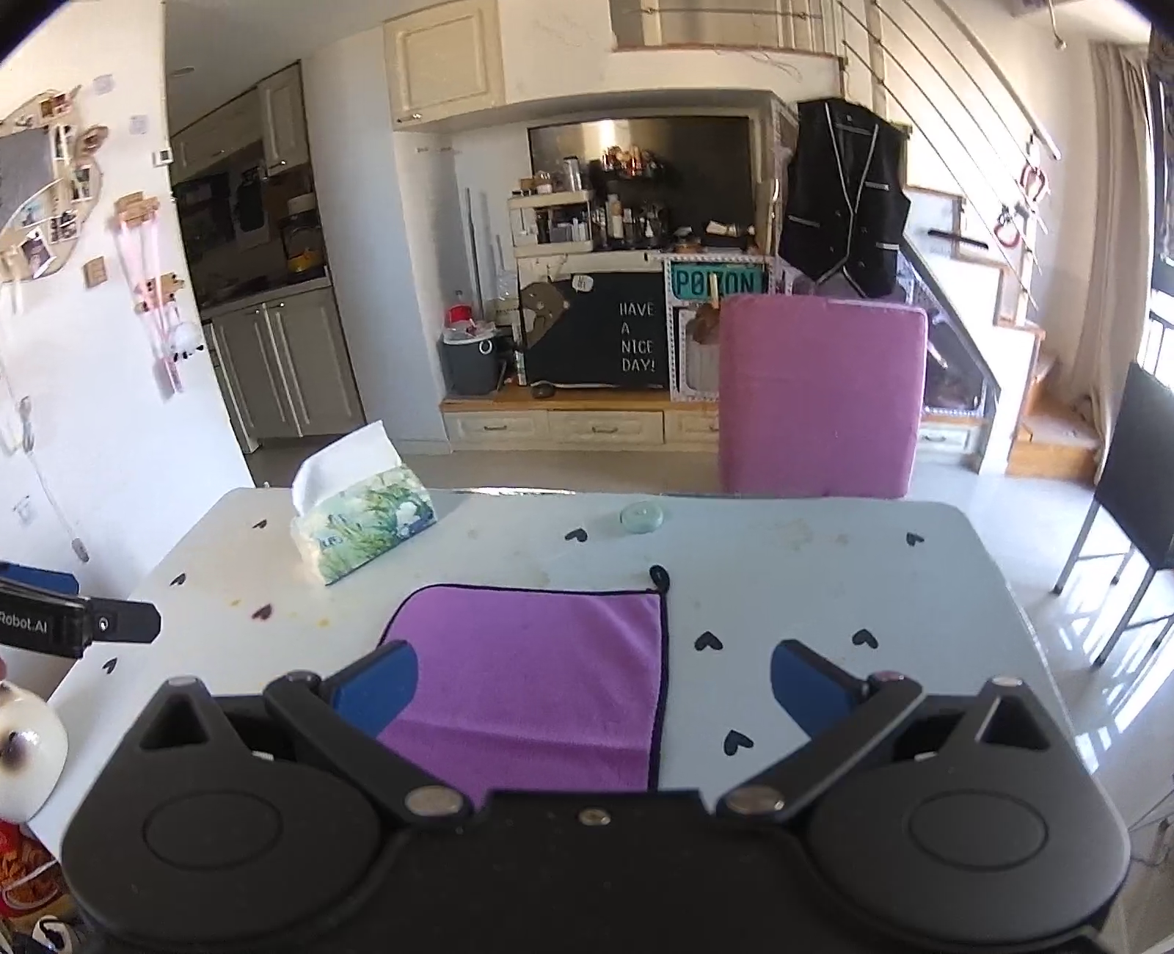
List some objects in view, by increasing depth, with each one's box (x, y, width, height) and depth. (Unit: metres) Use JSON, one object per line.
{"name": "purple cloth", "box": [378, 586, 288, 218], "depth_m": 0.470}
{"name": "floral tissue box", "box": [291, 467, 145, 118], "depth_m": 0.610}
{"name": "black vest", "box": [779, 98, 131, 200], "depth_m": 1.521}
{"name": "pink chair", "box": [720, 295, 207, 203], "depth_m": 1.753}
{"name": "flat screen television", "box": [529, 115, 225, 121], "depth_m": 1.993}
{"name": "black letter board", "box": [525, 272, 143, 117], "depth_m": 2.100}
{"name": "gray trash bin", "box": [442, 327, 58, 69], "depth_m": 2.281}

